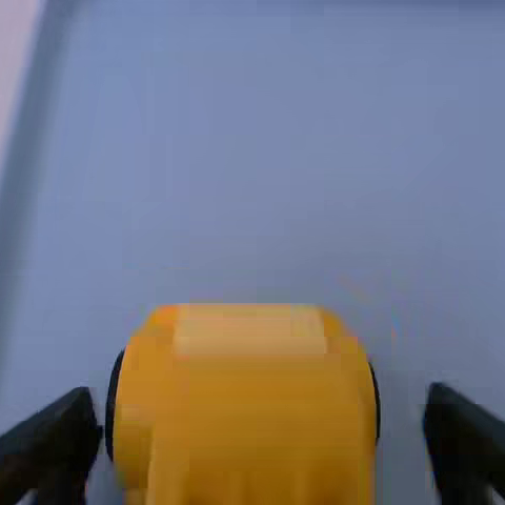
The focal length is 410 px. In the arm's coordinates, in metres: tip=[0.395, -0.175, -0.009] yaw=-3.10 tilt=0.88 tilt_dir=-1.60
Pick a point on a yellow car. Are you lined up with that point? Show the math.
Yellow car: at (245, 421)
Where the gripper would land if lowered straight down: (261, 408)
Gap right in the image ~ -0.004 m
Gap up in the image ~ -0.004 m
Image right, in the arm's axes = (cos(yaw), sin(yaw)) = (cos(-3.10), sin(-3.10)) = (-0.999, -0.042)
Image up, in the arm's axes = (-sin(yaw), cos(yaw)) = (0.042, -0.999)
Move = gap right * image right + gap up * image up = -0.004 * (-0.999, -0.042) + (-0.004) * (0.042, -0.999) = (0.004, 0.004) m
New position = tip + move = (0.395, -0.175) + (0.004, 0.004) = (0.399, -0.171) m
Distance to move = sqrt(0.004**2 + 0.004**2) = 0.006 m
Lined up (within 0.02 m)? 0.006 < 0.02, so yes
